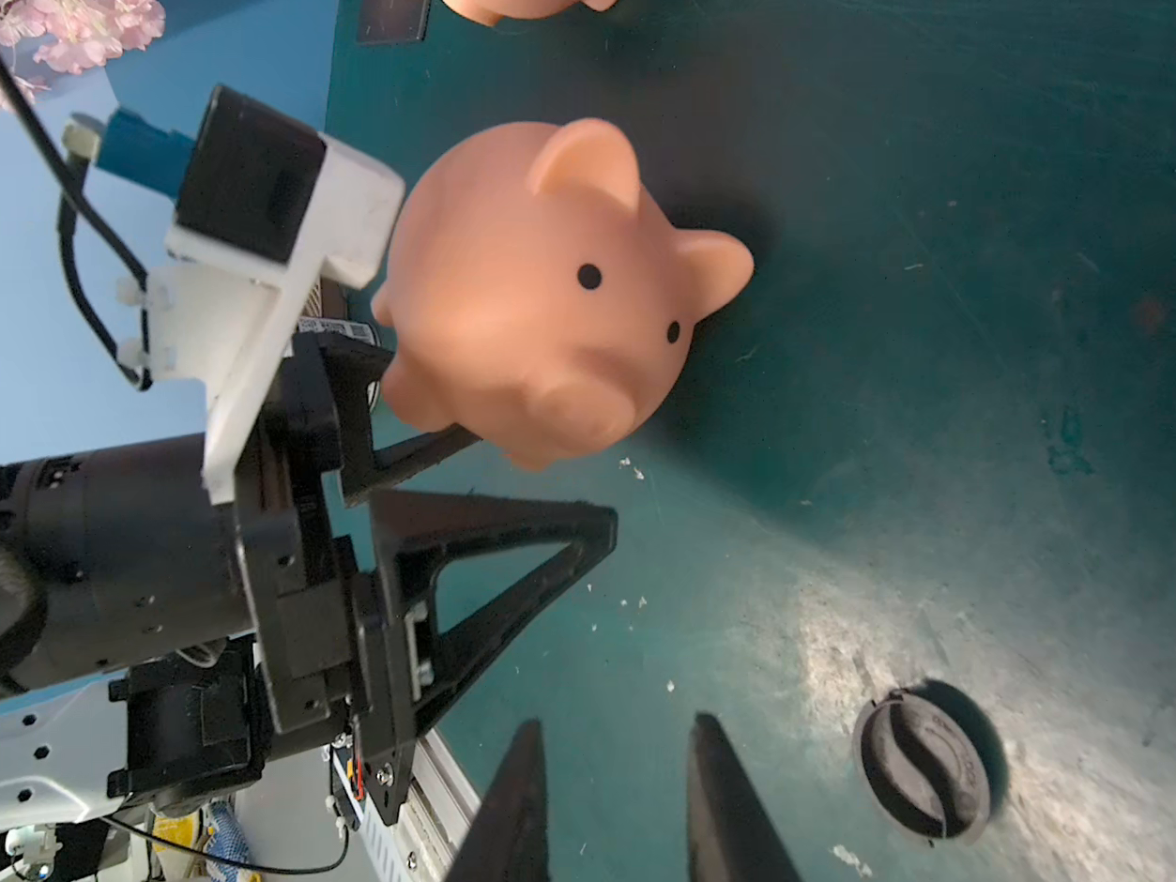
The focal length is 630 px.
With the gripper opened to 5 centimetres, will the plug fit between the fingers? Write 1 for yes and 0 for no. 1
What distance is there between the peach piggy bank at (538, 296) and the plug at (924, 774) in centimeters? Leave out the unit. 16.2
